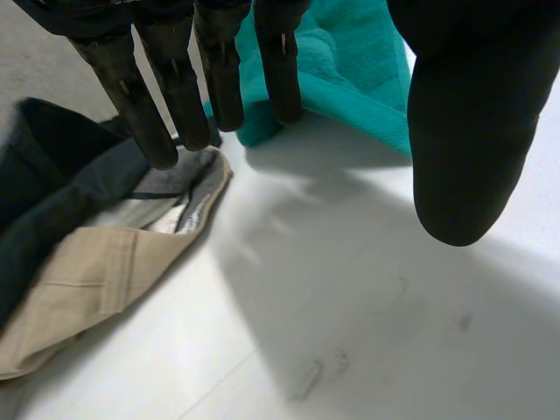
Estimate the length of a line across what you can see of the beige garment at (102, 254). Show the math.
Physical size ≈ 5.5 cm
Opposite edges: (84, 227), (134, 301)
Apparent size = √((134 − 84)² + (301 − 227)²) = 89 px
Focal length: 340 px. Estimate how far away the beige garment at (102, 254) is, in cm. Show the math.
Distance = focal length × physical size / apparent size = 340 × 5.5 / 89 = 21.0 cm
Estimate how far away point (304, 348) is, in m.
0.15
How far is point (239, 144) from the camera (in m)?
0.32
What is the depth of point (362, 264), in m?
0.16
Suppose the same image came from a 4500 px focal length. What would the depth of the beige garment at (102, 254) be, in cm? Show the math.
Distance = focal length × physical size / apparent size = 4500 × 5.5 / 89 = 278.1 cm
